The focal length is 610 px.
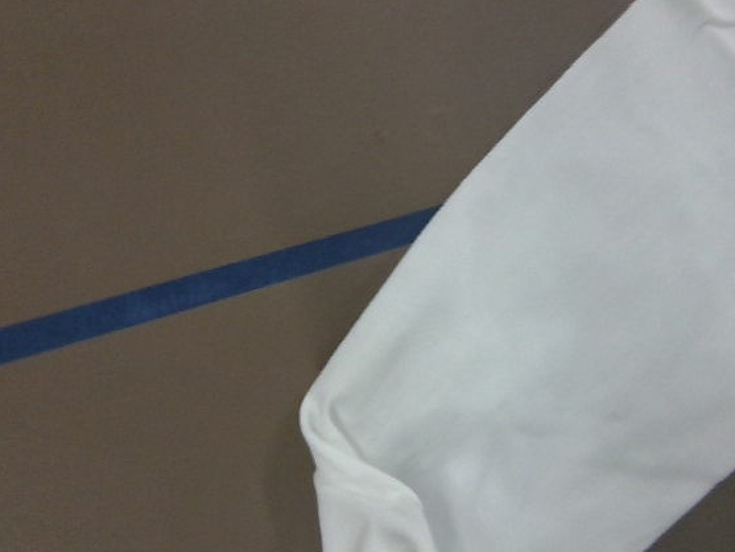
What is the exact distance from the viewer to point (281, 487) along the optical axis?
0.626 feet

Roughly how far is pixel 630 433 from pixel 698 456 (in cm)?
3.4

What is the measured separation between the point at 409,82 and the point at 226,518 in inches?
5.98

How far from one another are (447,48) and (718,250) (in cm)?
13.4

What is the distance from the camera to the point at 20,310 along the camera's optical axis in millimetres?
175

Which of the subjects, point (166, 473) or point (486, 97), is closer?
point (166, 473)

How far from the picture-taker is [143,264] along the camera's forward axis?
184 millimetres

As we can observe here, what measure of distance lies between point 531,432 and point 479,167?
94mm

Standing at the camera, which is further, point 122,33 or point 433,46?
point 433,46

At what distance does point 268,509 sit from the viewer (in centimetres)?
18.9

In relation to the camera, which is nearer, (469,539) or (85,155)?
(85,155)

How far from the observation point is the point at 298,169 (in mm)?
198

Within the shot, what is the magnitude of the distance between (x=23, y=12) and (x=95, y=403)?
114 mm

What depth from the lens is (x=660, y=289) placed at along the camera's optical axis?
230 mm

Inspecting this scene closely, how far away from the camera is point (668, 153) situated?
0.235 meters

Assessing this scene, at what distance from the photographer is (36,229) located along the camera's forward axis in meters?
0.177

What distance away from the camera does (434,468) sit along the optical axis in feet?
0.658

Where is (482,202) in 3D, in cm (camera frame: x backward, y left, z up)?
(-21.2, -4.0, 2.5)

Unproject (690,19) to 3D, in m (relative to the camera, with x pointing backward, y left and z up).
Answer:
(-0.241, -0.129, 0.103)

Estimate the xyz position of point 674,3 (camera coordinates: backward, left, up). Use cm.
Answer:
(-23.9, -12.2, 10.8)

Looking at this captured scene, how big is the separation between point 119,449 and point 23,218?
71mm
